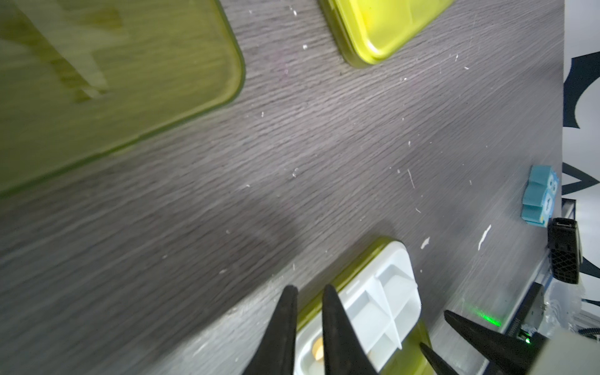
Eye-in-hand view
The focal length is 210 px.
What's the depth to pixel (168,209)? 82 mm
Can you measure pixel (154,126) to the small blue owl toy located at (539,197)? 406 mm
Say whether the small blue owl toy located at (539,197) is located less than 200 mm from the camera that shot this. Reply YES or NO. NO
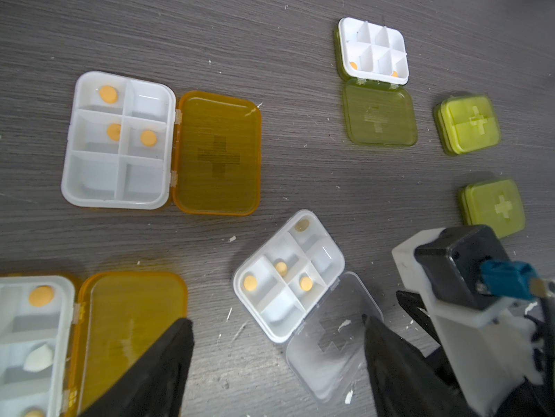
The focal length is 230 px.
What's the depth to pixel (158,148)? 176 mm
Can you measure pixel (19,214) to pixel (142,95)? 113 mm
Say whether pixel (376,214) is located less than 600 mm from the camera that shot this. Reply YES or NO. YES
